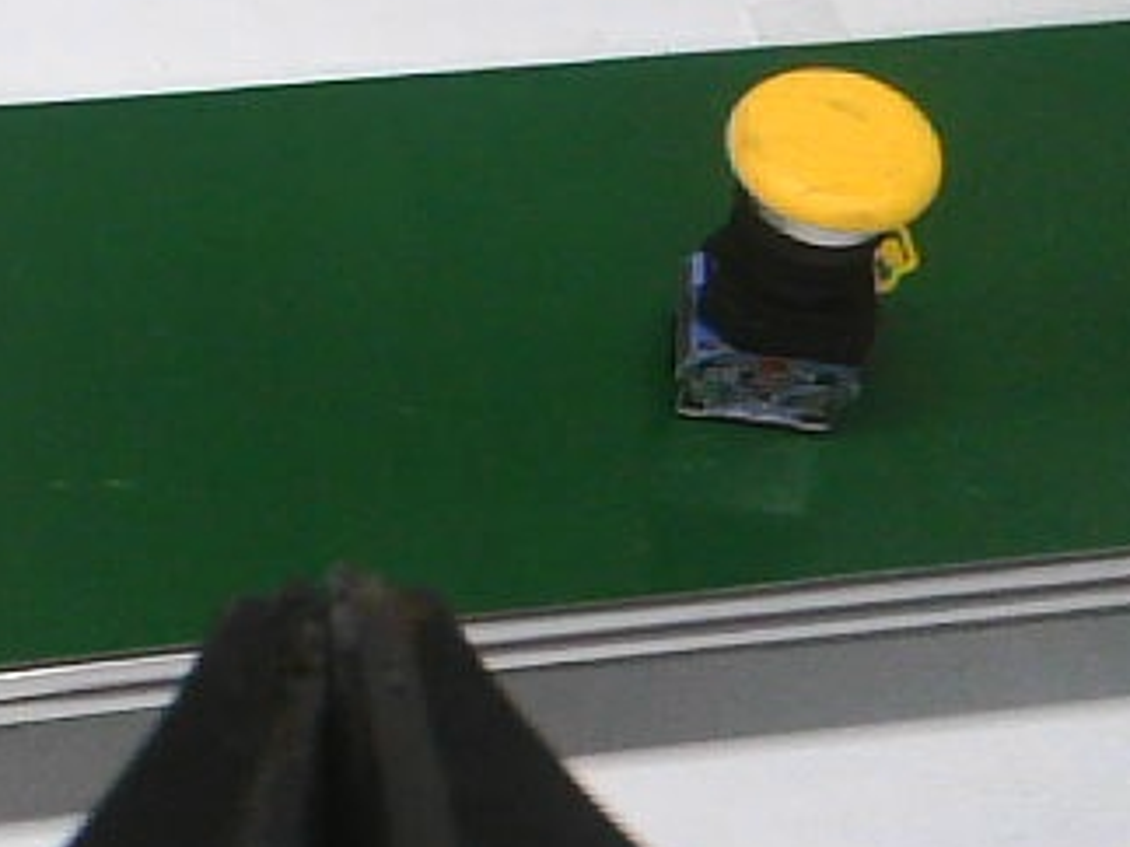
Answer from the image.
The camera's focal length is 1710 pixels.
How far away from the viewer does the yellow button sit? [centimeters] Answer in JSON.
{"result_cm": 31.1}
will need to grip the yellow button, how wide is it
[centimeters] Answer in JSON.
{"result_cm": 3.7}
